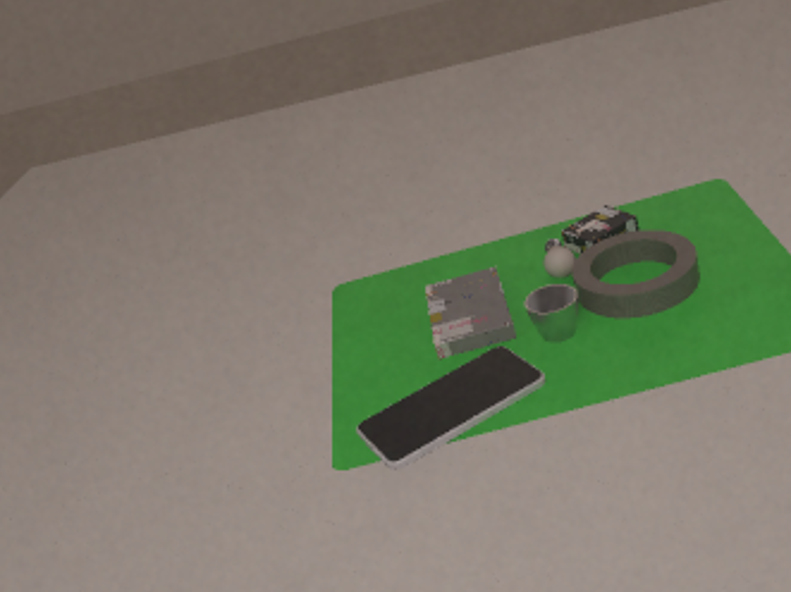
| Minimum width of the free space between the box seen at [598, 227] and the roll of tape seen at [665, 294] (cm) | 1.1 |
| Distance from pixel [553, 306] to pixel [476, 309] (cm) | 7.2 |
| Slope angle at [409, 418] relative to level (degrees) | 0 |
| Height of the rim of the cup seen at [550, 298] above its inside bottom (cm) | 2.8 |
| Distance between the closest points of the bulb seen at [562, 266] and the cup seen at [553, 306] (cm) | 5.9 |
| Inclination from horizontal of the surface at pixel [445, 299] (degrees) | 0 |
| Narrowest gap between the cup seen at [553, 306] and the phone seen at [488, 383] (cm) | 2.9 |
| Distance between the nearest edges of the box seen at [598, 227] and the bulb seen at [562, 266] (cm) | 1.1 |
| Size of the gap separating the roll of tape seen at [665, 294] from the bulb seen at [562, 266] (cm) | 0.7 |
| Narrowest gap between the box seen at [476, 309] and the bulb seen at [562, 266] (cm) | 4.4 |
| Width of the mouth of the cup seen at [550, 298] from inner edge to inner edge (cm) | 4.2 |
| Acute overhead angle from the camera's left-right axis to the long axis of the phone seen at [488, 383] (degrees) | 28 |
